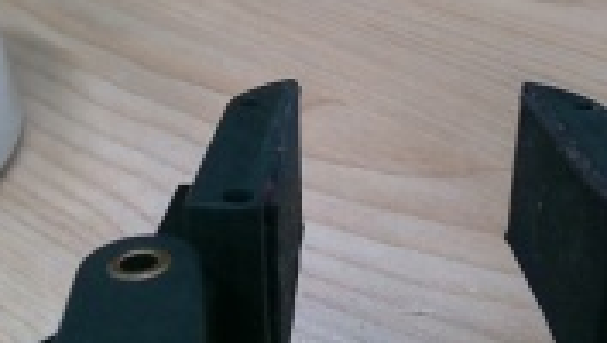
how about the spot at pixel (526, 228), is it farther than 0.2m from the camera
No.

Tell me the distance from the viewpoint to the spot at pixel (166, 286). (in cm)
About 6.9cm.

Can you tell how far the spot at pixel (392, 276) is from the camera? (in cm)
About 18.2cm.

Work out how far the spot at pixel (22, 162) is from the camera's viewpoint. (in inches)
About 8.2in.

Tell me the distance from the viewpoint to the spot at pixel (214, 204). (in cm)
About 7.5cm.

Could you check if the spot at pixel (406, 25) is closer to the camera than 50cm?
Yes.

